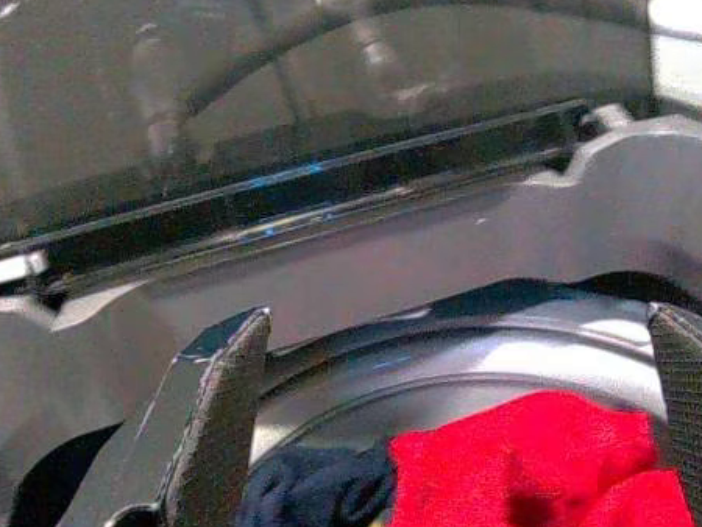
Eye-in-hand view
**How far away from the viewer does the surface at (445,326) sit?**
43.2 cm

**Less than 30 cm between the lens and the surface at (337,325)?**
no

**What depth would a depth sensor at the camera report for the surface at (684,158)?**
33.5 cm

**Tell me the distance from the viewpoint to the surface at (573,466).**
31.8 cm

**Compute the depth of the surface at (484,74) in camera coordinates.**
36.4 cm

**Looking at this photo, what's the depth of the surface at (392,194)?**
35.0 cm

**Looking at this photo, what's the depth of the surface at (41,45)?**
30.5 cm

